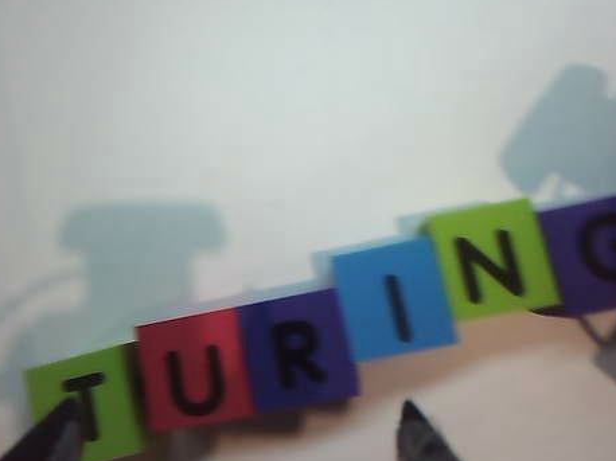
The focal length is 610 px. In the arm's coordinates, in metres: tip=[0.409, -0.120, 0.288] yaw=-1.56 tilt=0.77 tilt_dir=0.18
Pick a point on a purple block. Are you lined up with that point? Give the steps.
Purple block: at (603, 243)
Where the gripper would land if lowered vertically: (340, 366)
Offset right in the image ≈ 0.120 m
Offset up in the image ≈ 0.058 m
Image right, in the arm's axes = (cos(yaw), sin(yaw)) = (cos(-1.56), sin(-1.56)) = (0.011, -1.000)
Image up, in the arm's axes = (-sin(yaw), cos(yaw)) = (1.000, 0.011)
Move = offset right * image right + offset up * image up = 0.120 * (0.011, -1.000) + 0.058 * (1.000, 0.011) = (0.059, -0.119) m
Goal = tip + move = (0.409, -0.120) + (0.059, -0.119) = (0.468, -0.239) m
Length of the move = sqrt(0.059^2 + (-0.119)^2) = 0.133 m
Lined up (within 0.02 m)? 0.133 >= 0.02, so no
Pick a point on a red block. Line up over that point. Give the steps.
Red block: at (191, 355)
Where the gripper would land if lowered vertically: (340, 366)
Offset right in the image ≈ -0.071 m
Offset up in the image ≈ 0.003 m
Image right, in the arm's axes = (cos(yaw), sin(yaw)) = (cos(-1.56), sin(-1.56)) = (0.011, -1.000)
Image up, in the arm's axes = (-sin(yaw), cos(yaw)) = (1.000, 0.011)
Move = offset right * image right + offset up * image up = -0.071 * (0.011, -1.000) + 0.003 * (1.000, 0.011) = (0.002, 0.071) m
Goal = tip + move = (0.409, -0.120) + (0.002, 0.071) = (0.411, -0.049) m
Length of the move = sqrt(0.002^2 + 0.071^2) = 0.071 m
Already lined up (within 0.02 m)? 0.071 >= 0.02, so no
